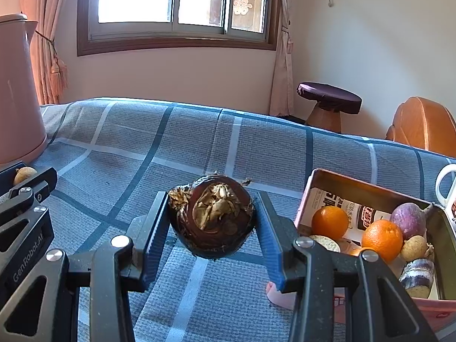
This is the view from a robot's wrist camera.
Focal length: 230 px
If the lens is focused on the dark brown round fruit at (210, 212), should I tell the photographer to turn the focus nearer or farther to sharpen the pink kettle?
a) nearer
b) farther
b
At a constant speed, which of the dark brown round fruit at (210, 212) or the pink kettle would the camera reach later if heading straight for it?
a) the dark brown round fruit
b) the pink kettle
b
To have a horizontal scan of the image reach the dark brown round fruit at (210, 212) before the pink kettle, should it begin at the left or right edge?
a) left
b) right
b
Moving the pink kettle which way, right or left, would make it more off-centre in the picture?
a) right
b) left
b
